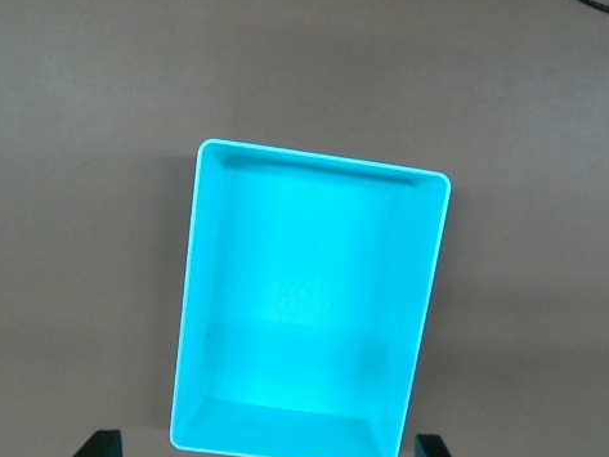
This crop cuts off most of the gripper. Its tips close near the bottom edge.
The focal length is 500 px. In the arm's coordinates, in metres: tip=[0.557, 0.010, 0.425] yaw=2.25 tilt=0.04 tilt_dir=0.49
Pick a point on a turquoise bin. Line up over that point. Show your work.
Turquoise bin: at (316, 247)
Where the gripper would land: (295, 257)
Gap right in the image ≈ 0.024 m
Gap up in the image ≈ 0.012 m
Image right, in the arm's axes = (cos(yaw), sin(yaw)) = (cos(2.25), sin(2.25)) = (-0.628, 0.778)
Image up, in the arm's axes = (-sin(yaw), cos(yaw)) = (-0.778, -0.628)
Move = gap right × image right + gap up × image up = 0.024 × (-0.628, 0.778) + 0.012 × (-0.778, -0.628) = (-0.024, 0.011) m
New position = tip + move = (0.557, 0.010) + (-0.024, 0.011) = (0.533, 0.021) m
Length of the move = √((-0.024)² + 0.011²) = 0.026 m
Lined up before the move (within 0.02 m)? 0.026 ≥ 0.02, so no
